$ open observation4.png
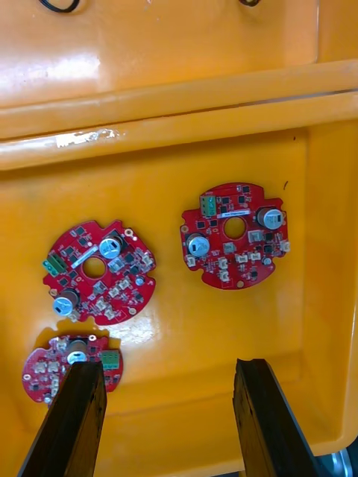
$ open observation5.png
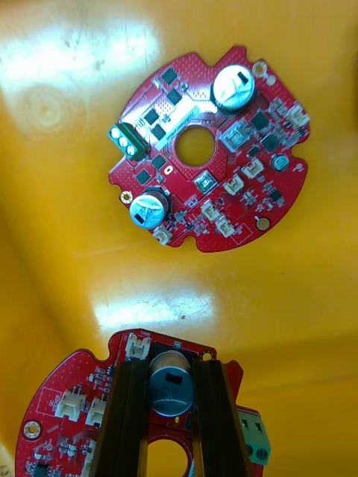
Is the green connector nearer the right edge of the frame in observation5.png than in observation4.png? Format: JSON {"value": "no"}
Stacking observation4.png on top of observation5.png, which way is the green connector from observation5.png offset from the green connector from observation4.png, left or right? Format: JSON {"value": "left"}
